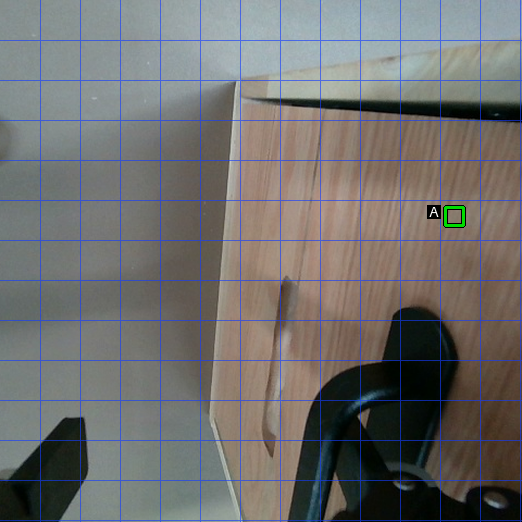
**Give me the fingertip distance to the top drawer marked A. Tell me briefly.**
Close to 0.108 metres.

